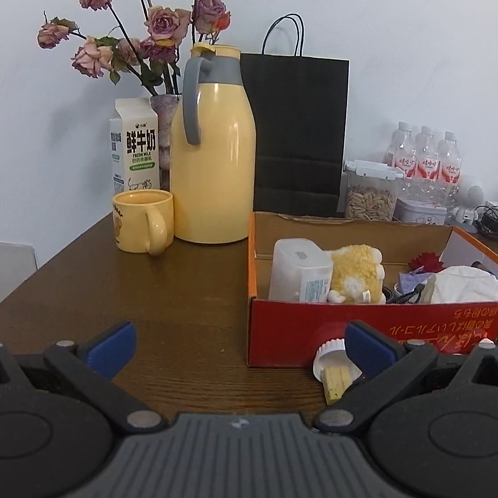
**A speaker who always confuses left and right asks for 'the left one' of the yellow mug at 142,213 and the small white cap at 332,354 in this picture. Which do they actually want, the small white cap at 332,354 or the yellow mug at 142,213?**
the small white cap

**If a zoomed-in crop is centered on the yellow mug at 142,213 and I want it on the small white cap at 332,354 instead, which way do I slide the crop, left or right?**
right

